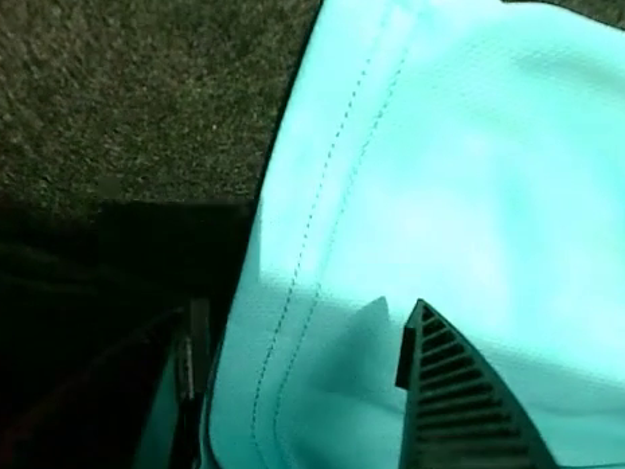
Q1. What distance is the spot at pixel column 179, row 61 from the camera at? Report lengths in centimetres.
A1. Maybe 13.4 cm.

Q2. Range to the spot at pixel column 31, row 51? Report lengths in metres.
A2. I'd say 0.130 m.

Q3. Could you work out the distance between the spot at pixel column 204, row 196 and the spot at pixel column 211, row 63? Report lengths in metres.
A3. Around 0.030 m, point to point.

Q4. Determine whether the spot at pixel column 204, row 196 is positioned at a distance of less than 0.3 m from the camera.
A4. yep

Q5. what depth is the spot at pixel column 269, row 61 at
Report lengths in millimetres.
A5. I'd estimate 136 mm.

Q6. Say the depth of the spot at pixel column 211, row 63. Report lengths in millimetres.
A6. Close to 135 mm.

